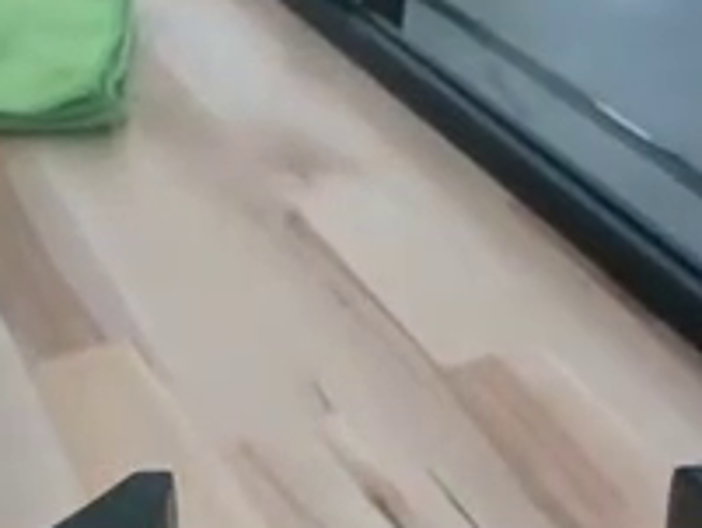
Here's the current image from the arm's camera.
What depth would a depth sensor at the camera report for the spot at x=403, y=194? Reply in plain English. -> I'd say 495 millimetres.
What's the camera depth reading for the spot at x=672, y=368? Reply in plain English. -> Approximately 412 millimetres.
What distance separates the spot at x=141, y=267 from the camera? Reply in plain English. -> 432 millimetres.
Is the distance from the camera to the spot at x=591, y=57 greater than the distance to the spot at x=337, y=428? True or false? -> true
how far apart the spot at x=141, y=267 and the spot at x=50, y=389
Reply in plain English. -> My estimate is 77 millimetres.
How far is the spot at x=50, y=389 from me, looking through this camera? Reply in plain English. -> Somewhere near 368 millimetres.
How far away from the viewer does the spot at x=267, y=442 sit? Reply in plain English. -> About 360 millimetres from the camera.
